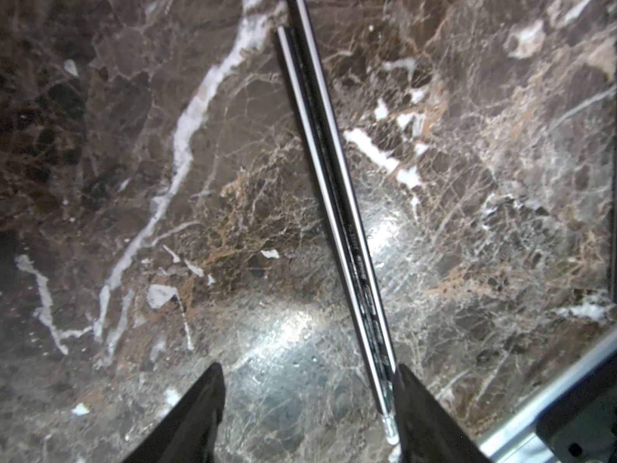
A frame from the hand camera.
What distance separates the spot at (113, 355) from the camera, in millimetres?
Seen from the camera, the spot at (113, 355) lies at a depth of 124 mm.
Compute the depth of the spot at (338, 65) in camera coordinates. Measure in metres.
In camera coordinates, the spot at (338, 65) has a depth of 0.104 m.
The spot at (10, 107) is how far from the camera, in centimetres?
The spot at (10, 107) appears at a camera distance of 9.9 cm.
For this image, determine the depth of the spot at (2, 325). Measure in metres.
The distance between the lens and the spot at (2, 325) is 0.117 m.
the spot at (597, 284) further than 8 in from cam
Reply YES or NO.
NO
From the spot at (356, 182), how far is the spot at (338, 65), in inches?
Taking depth into account, the spot at (356, 182) and the spot at (338, 65) are 1.7 in apart.
